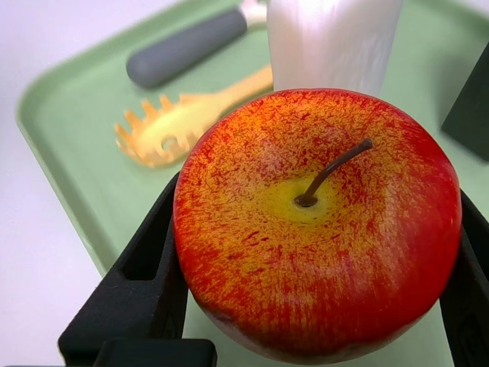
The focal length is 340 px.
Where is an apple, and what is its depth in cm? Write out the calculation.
Location: (317, 226)
Edges: (174, 226), (459, 226)
Size in pixels = 459 − 174 = 285 px
Real size ≈ 6.9 cm
Distance from the camera = focal length × real size ÷ size in pixels = 340 × 6.9 ÷ 285 = 8.2 cm
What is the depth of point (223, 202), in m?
0.085
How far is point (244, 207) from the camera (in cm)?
8.3
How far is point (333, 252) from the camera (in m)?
0.074
